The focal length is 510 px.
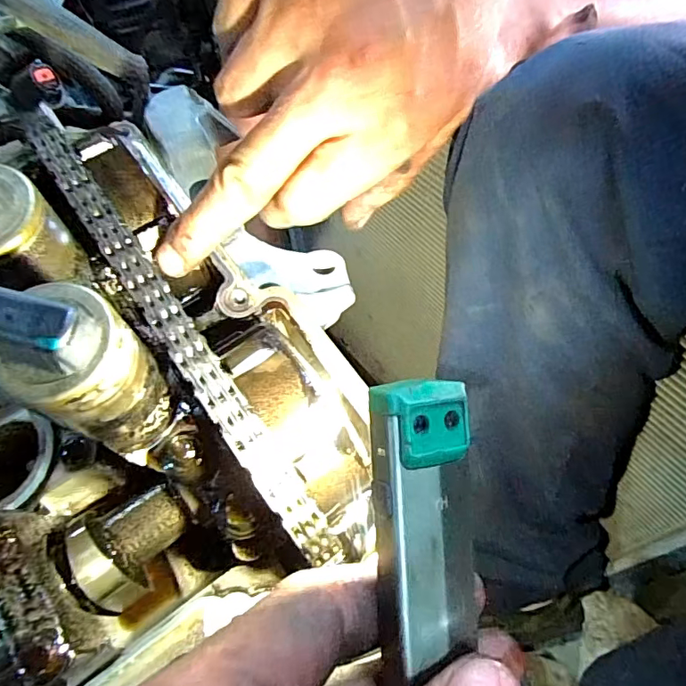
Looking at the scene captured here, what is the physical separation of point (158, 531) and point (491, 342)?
0.22 meters

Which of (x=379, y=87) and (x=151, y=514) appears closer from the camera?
(x=379, y=87)

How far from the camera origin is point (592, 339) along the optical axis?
0.909 feet

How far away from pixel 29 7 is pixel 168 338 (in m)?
0.16

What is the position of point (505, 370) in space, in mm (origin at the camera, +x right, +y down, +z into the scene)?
(102, 17, 319)

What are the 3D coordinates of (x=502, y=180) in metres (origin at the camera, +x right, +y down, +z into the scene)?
(0.077, -0.078, 0.243)

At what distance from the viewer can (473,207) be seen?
0.27 m

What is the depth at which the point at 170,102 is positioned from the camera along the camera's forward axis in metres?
0.28

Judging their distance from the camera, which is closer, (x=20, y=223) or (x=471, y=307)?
(x=20, y=223)

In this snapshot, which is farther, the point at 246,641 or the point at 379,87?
the point at 379,87

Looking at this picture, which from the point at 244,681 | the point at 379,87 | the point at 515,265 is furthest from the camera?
the point at 515,265

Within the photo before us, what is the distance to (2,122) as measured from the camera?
1.014ft

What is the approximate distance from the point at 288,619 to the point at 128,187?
16.8cm

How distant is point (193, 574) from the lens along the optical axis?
0.19 m

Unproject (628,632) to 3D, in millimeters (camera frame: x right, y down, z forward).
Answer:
(197, 201, 351)

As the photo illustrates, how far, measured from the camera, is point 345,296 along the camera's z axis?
0.867 ft

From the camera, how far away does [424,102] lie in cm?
16.0

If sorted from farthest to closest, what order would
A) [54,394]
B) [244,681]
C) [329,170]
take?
[329,170]
[54,394]
[244,681]

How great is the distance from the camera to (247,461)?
147 mm

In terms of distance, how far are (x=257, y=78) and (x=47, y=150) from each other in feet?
0.27

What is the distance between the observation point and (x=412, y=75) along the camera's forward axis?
0.15m

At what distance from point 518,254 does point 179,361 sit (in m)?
0.18
